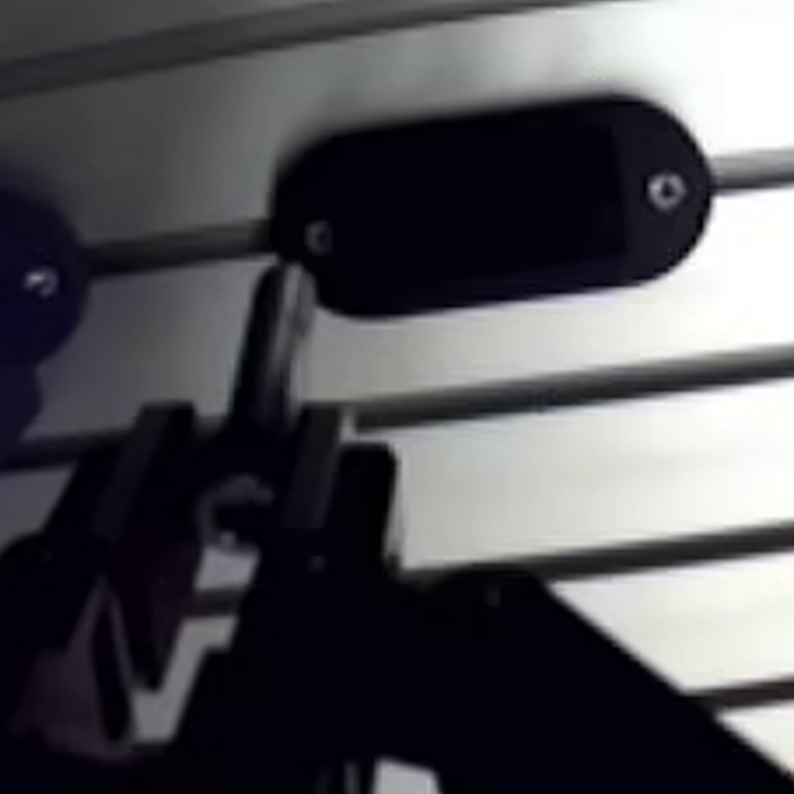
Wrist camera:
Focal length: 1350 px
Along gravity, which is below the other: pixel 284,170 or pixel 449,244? It's pixel 284,170.
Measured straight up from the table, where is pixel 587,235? Its height is 25 millimeters.
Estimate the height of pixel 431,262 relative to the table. Its height is 20 millimeters.
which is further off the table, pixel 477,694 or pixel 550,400 Pixel 477,694 is higher.
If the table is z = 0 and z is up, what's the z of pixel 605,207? It's 25 millimeters up.
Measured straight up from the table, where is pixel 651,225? Its height is 16 millimeters.
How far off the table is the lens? The camera is at 317 millimeters.
